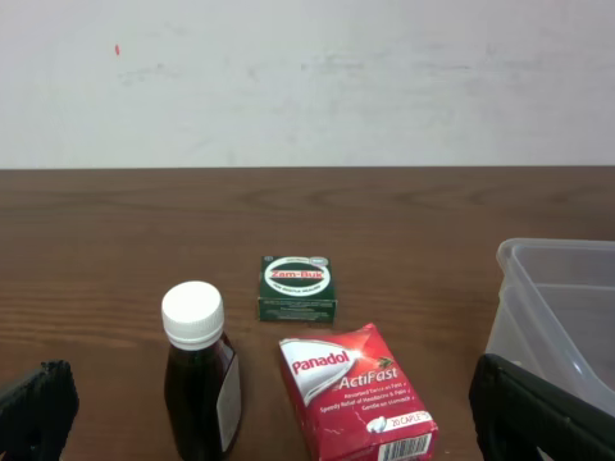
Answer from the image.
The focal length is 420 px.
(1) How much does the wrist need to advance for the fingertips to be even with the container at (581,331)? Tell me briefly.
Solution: The approach depth from the fingertips to the container at (581,331) is about 15.7 centimeters.
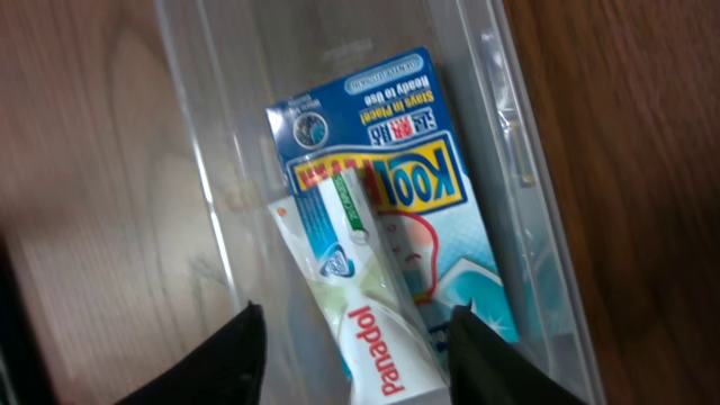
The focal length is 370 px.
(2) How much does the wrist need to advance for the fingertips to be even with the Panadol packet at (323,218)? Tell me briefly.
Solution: The approach depth from the fingertips to the Panadol packet at (323,218) is about 9.3 centimeters.
